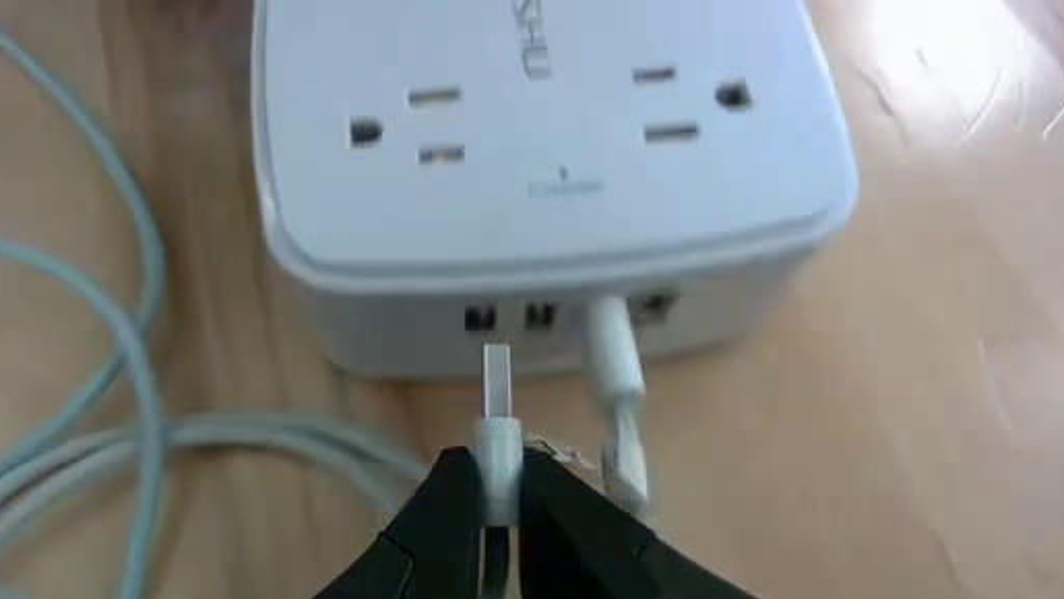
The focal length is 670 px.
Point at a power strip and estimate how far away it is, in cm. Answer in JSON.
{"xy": [542, 176], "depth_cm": 10.2}
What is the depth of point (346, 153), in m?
0.104
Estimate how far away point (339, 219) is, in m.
0.100
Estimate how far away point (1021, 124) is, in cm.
16.1
